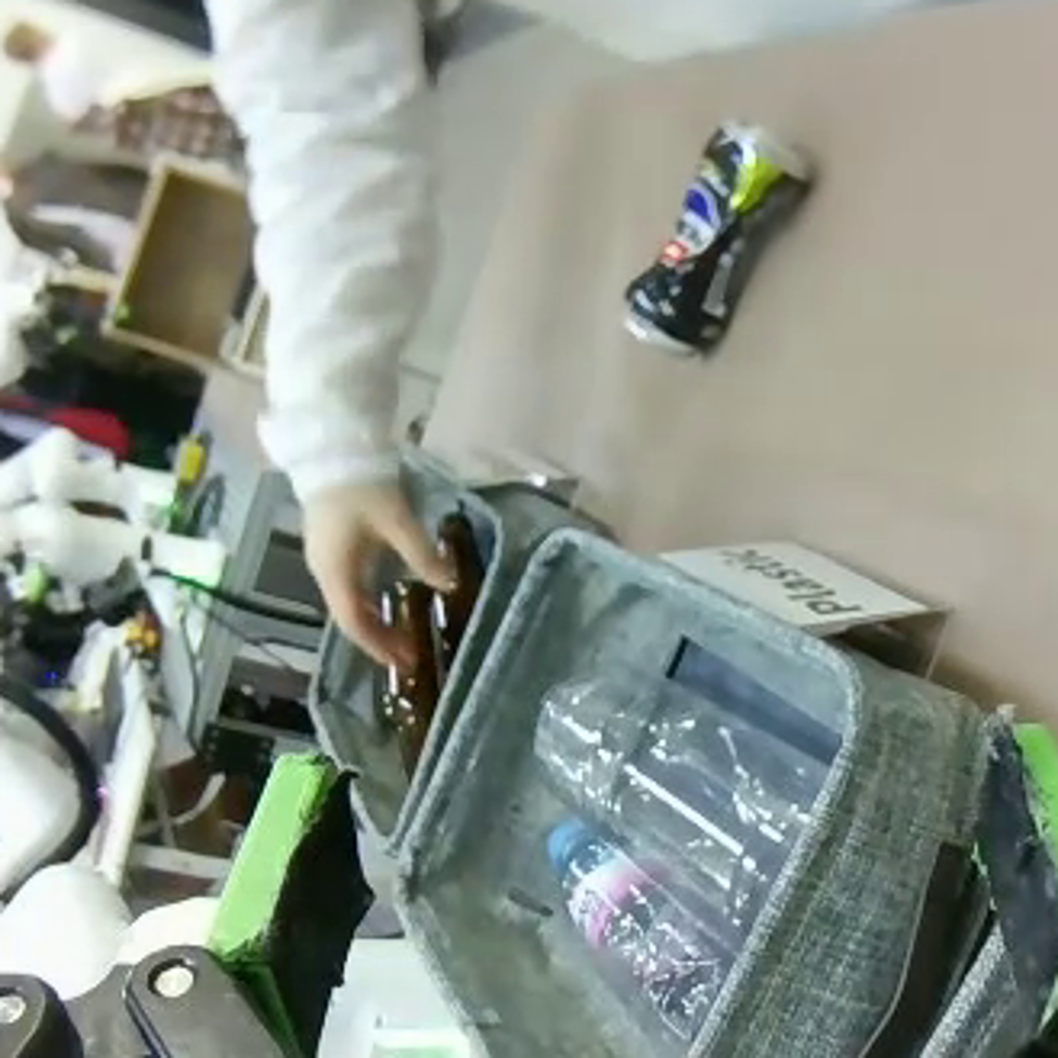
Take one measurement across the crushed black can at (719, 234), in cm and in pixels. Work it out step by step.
Physical size ~ 13.7 cm
Edge pixels: (659, 345), (773, 137)
Size in pixels = sqrt((773 - 659)**2 + (345 - 137)**2) = 237 px
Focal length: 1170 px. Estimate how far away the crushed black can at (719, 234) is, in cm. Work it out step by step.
Depth = focal length * physical size / size in pixels = 1170 * 13.7 / 237 = 67.6 cm
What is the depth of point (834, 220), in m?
0.61
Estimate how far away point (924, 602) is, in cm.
46.7
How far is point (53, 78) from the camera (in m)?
4.41
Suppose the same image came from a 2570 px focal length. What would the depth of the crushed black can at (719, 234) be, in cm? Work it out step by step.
Depth = focal length * physical size / size in pixels = 2570 * 13.7 / 237 = 148.6 cm
